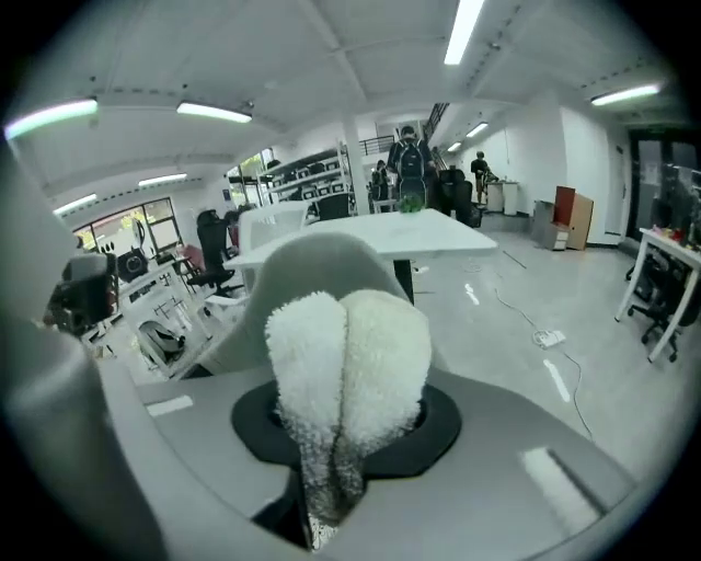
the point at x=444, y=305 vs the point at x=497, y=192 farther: the point at x=497, y=192
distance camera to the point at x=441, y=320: 1.11m
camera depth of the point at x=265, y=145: 3.23m
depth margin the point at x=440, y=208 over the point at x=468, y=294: 0.74m
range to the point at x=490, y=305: 1.10m
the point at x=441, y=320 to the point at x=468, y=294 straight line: 0.45m
